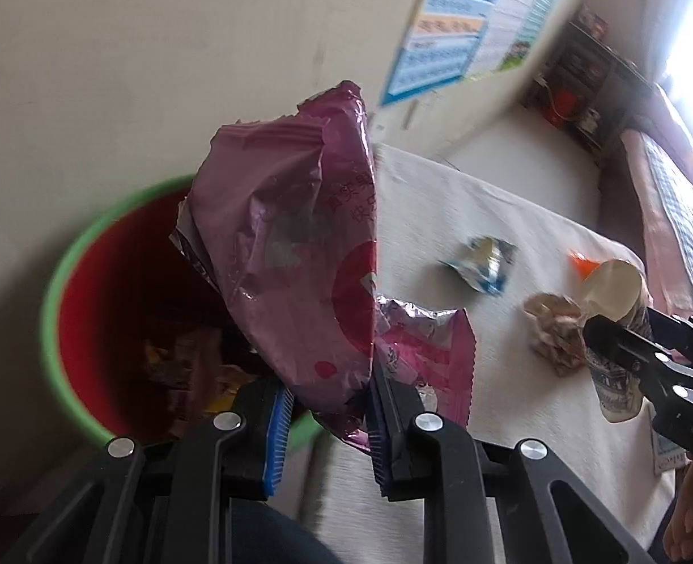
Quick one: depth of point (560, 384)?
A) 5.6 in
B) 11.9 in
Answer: B) 11.9 in
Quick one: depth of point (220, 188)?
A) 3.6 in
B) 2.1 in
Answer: A) 3.6 in
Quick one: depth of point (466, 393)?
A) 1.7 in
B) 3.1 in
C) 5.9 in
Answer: C) 5.9 in
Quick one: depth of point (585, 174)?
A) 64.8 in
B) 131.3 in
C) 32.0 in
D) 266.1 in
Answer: A) 64.8 in
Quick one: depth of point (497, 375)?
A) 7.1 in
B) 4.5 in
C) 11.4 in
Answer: C) 11.4 in
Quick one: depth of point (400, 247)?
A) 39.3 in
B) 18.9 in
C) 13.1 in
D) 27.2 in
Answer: C) 13.1 in
